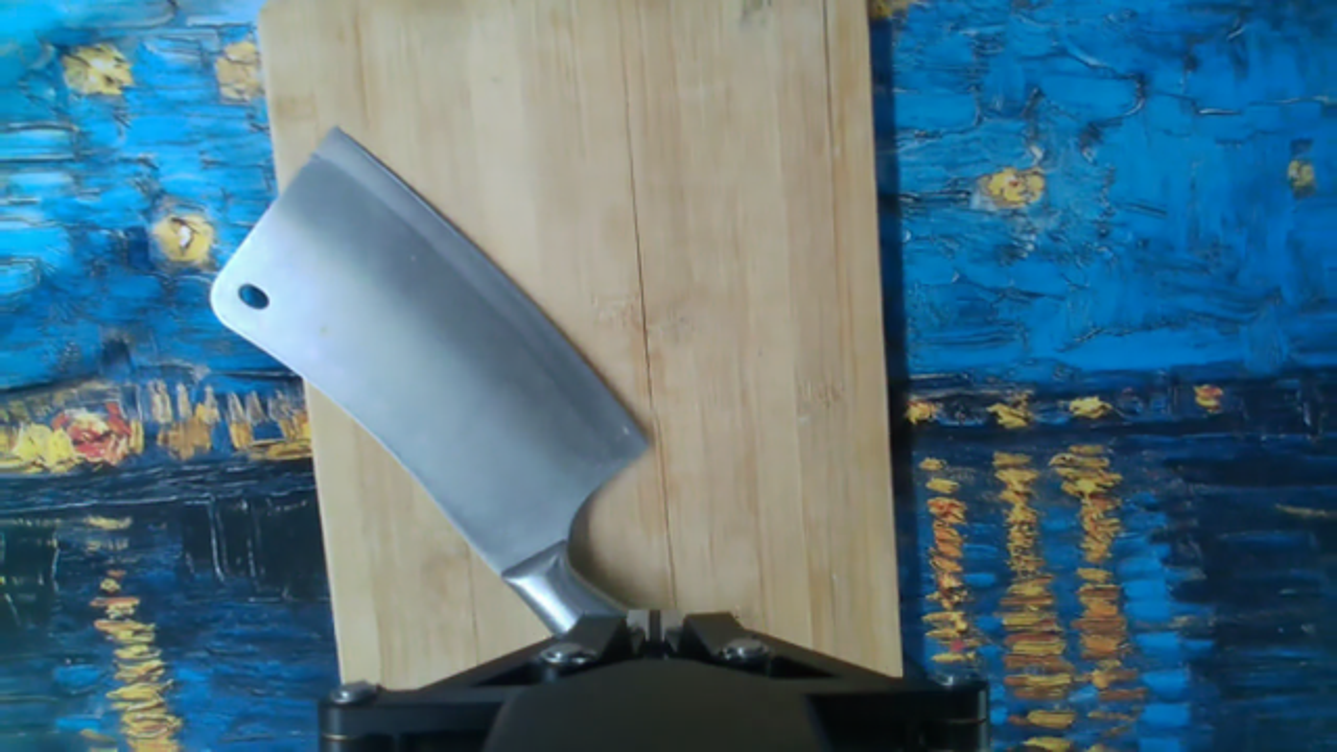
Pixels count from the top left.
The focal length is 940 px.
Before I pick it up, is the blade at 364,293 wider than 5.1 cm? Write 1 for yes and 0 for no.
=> 1
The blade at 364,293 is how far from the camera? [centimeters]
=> about 37.1 cm
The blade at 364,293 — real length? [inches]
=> about 6.5 in
